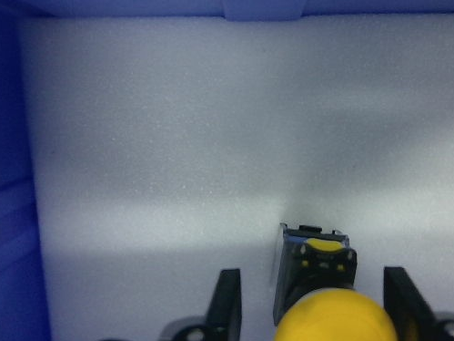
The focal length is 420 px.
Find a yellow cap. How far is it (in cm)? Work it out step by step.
Pixel: (334, 323)
Endpoints: (279, 323), (391, 323)
Size in pixels = 391 - 279 = 112 px
Actual size ≈ 3.5 cm
Distance from the camera = focal length * actual size / size in pixels = 420 * 3.5 / 112 = 13.1 cm
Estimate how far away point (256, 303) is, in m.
0.207
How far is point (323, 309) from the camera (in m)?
0.131
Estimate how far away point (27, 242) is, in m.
0.187
